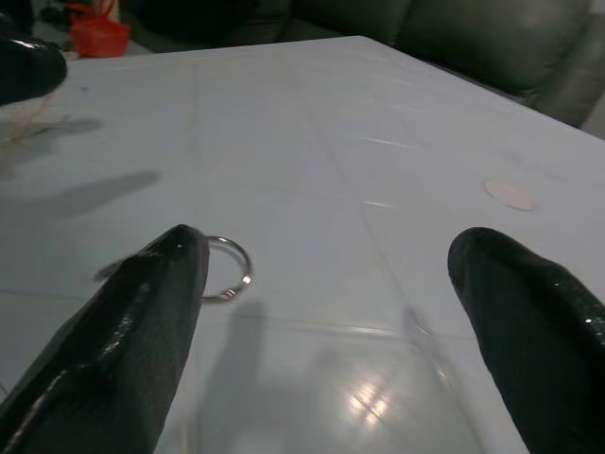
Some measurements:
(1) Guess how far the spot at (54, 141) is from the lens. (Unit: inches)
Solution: Estimated at 9.9 in.
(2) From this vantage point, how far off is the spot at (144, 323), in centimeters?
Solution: Roughly 6.4 cm from the viewpoint.
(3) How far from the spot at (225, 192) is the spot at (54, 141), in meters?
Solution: Roughly 0.117 m in a straight line.
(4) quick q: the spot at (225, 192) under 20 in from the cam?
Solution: yes
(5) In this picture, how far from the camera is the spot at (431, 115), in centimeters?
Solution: Its depth is about 49.1 cm.
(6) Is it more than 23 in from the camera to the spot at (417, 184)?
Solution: no
